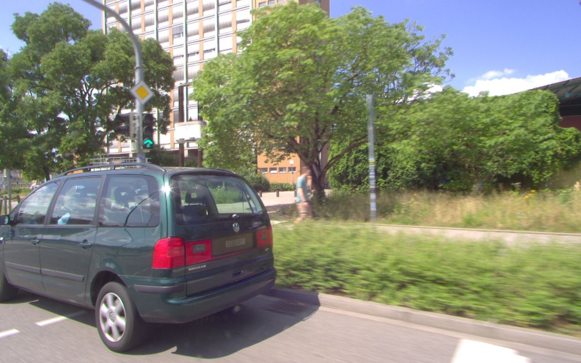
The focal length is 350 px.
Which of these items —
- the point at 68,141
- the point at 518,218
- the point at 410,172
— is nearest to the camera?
the point at 518,218

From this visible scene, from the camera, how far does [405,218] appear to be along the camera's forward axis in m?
10.9

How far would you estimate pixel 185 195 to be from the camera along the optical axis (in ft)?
9.61

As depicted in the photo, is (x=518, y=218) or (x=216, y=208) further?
(x=518, y=218)

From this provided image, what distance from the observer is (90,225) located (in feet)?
12.6

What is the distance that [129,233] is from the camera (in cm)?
312

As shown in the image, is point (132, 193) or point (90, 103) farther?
point (90, 103)

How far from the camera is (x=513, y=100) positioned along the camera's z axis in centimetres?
1314

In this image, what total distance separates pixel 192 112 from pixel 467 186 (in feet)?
176

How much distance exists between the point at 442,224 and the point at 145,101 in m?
8.63

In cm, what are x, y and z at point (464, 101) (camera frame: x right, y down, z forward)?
(686, -304, 1368)

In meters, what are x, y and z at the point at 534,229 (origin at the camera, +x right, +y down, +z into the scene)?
(6.31, 1.20, 9.00)

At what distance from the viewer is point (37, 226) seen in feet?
13.4

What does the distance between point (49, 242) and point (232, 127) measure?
8198mm

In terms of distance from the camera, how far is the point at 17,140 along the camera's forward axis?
44.5 ft

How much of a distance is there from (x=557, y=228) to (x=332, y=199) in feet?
26.7

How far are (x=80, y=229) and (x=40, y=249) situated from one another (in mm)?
745

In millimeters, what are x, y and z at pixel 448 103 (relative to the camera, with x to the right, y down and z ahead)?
(5314, -2521, 11695)

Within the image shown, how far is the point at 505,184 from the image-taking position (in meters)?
20.0

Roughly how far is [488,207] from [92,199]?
35.5 feet

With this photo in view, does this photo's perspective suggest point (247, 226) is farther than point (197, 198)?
Yes

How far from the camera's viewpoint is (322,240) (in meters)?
5.44

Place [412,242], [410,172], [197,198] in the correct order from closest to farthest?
[197,198], [412,242], [410,172]
